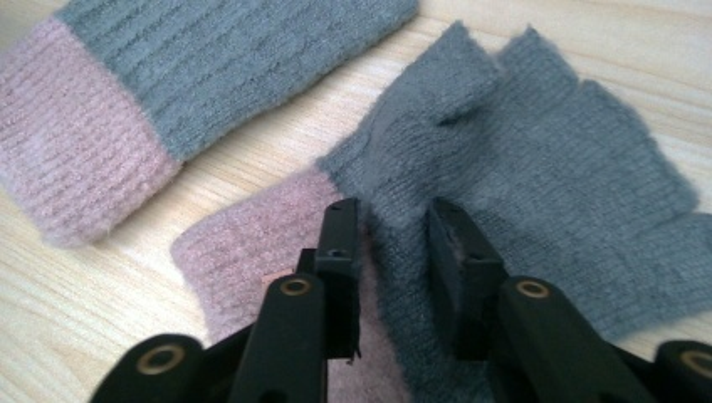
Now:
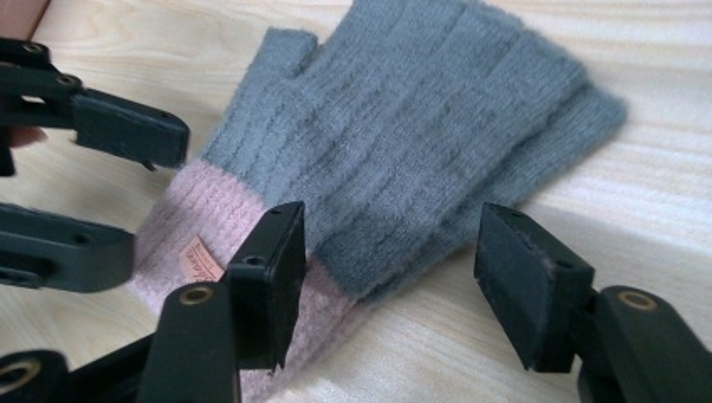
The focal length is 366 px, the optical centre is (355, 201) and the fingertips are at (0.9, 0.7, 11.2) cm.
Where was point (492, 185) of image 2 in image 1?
[302, 55]
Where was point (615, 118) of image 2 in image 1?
[407, 4]
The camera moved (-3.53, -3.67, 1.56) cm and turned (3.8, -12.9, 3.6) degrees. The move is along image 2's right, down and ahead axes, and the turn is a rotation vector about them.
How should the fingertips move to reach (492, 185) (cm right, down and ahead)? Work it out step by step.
Match in image 1: (302, 55)
Lens distortion: small
Corrected for the turn = (302, 55) rotated by (-3.8, 12.9, -3.6) degrees = (377, 85)
Shift in x = 377 - 492 = -115 px
Pixels from centre = 377 - 355 = 22 px
Depth = (focal length · move right - pixels from centre · move ahead) / shift = (366 · (-3.53) - 22 · 1.56) / (-115) = (-1291.98 - 34.32) / (-115) = -1326.3 / (-115) = 11.5 cm
Right of the camera = (x - centre x) · depth / focal length = (492 - 355) · 11.5 / 366 = 4.3 cm
Down from the camera = (y - centre y) · depth / focal length = (185 - 201) · 11.5 / 366 = -0.5 cm
From the fingertips = (right, down, depth) - fingertips = (4.3, -0.5, 11.5) - (0.9, 0.7, 11.2) = (3.4, -1.2, 0.3) cm
Would the fingertips close on that exact spot? maybe
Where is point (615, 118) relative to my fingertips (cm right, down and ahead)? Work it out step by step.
Match in image 1: (407, 4)
Lens distortion: small
Corrected for the turn = (407, 4) rotated by (-3.8, 12.9, -3.6) degrees = (480, 19)
Shift in x = 480 - 615 = -135 px
Pixels from centre = 480 - 355 = 125 px
Depth = (focal length · move right - pixels from centre · move ahead) / shift = (366 · (-3.53) - 125 · 1.56) / (-135) = (-1291.98 - 195) / (-135) = -1486.98 / (-135) = 11.0 cm
Right of the camera = (x - centre x) · depth / focal length = (615 - 355) · 11.0 / 366 = 7.8 cm
Down from the camera = (y - centre y) · depth / focal length = (118 - 201) · 11.0 / 366 = -2.5 cm
From the fingertips = (right, down, depth) - fingertips = (7.8, -2.5, 11.0) - (0.9, 0.7, 11.2) = (6.9, -3.2, -0.2) cm
Would the fingertips close on that exact spot? no
